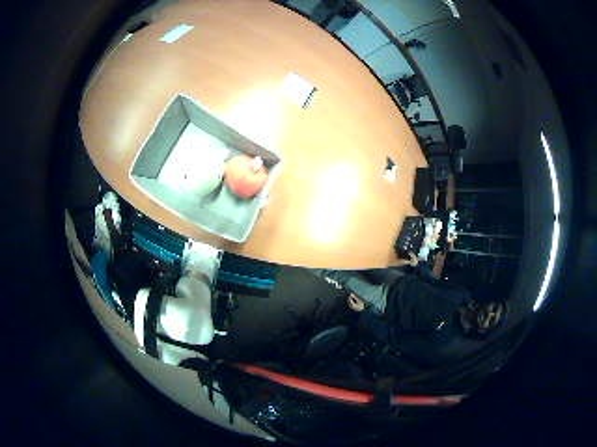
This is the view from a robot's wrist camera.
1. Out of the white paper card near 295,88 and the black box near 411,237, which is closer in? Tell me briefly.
The nearer one is the white paper card.
